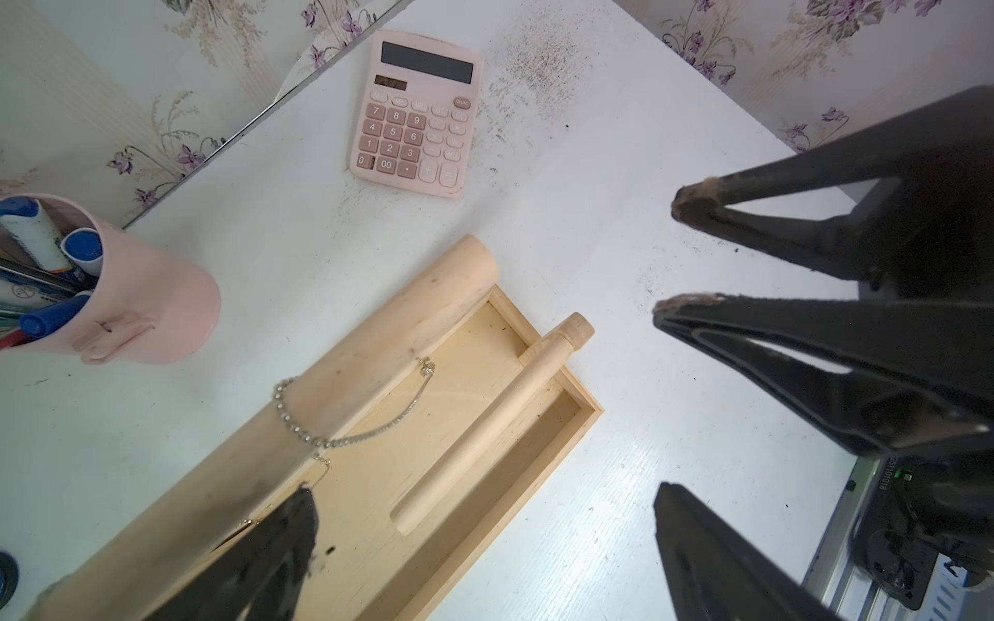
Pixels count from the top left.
Input: What planar move lines the claw up with the pink calculator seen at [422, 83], no forward motion?
Output: 72 mm left and 119 mm up
Input: How far in front of the tool tip does the pink calculator sit along the approach axis, ignoring sideways offset?
Output: 368 mm
Input: In this image, is the pink pen cup less than 200 mm from the tips of the fingers? (yes/no)
Output: no
